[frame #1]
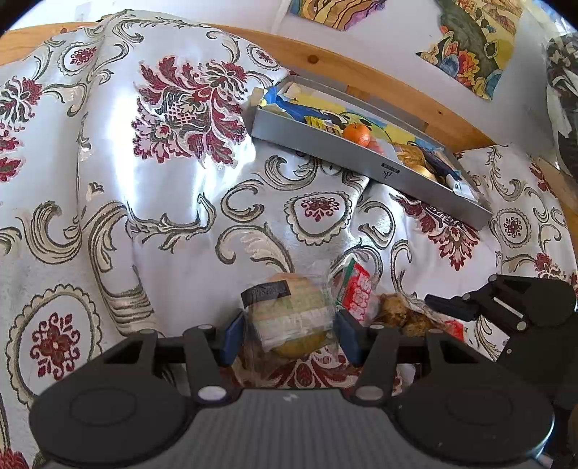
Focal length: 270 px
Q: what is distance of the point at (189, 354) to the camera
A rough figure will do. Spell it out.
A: eight centimetres
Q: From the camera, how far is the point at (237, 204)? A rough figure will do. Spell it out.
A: twenty-five centimetres
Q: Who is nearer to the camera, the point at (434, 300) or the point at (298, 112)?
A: the point at (434, 300)
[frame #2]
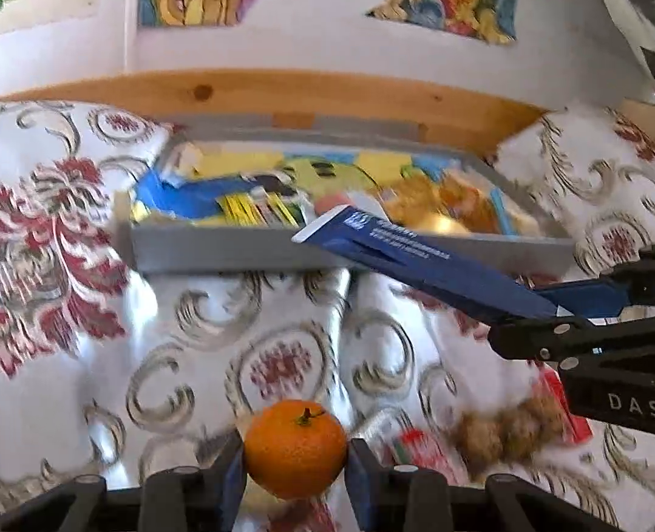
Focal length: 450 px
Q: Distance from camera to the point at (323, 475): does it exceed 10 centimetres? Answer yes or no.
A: yes
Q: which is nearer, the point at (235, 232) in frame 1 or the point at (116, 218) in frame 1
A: the point at (116, 218) in frame 1
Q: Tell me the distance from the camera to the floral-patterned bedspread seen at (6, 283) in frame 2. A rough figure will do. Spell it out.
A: twenty-three centimetres
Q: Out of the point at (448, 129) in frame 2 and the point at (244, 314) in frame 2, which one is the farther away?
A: the point at (448, 129) in frame 2
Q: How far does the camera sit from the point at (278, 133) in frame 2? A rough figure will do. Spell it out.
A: fifty centimetres
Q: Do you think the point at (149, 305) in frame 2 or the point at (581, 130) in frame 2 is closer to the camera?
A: the point at (149, 305) in frame 2
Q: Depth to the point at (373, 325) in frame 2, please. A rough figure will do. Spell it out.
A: twenty-eight centimetres
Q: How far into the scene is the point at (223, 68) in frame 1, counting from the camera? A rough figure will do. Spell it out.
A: twenty-eight centimetres
